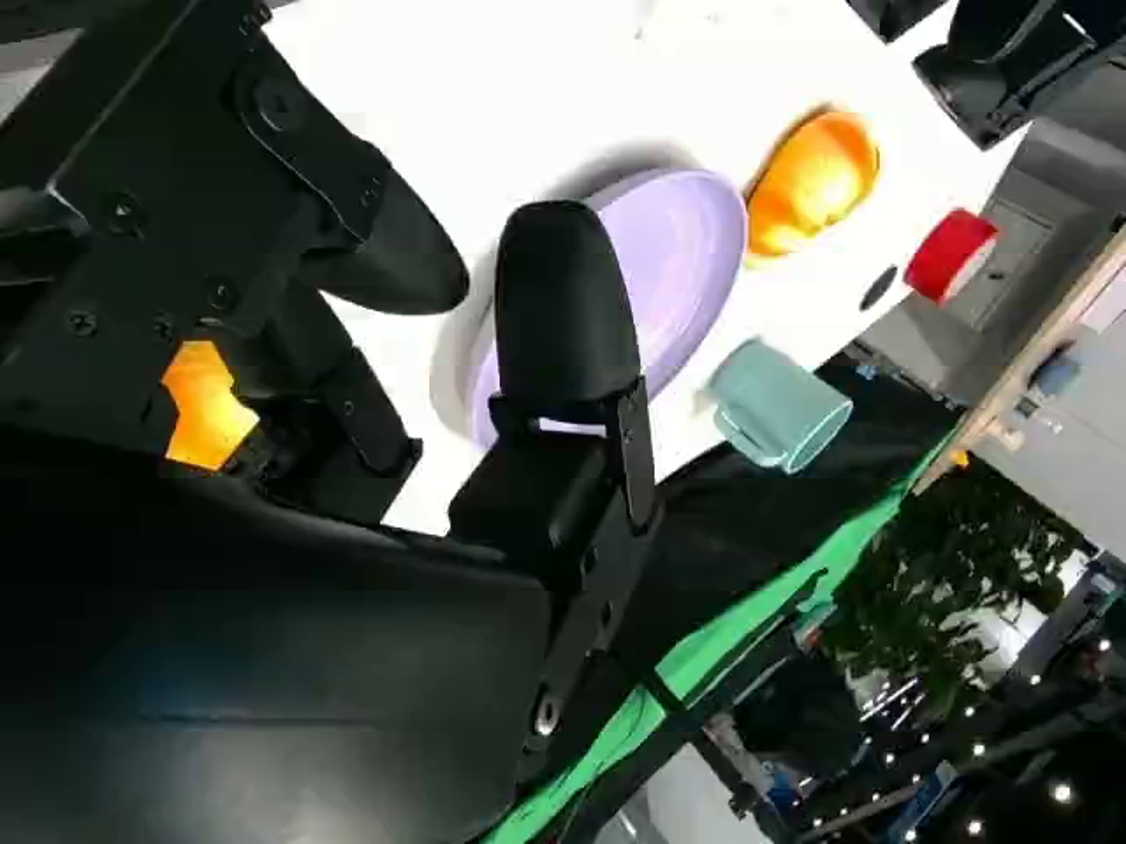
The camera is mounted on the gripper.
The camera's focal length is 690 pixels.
When adding a border on one side to centre the teal mug, which side gets the border, right or left?
[1] right
[2] left
Answer:
[1] right
With the camera held level facing south, which way from centre lies the teal mug, east or west?
[1] west
[2] east
Answer:
[1] west
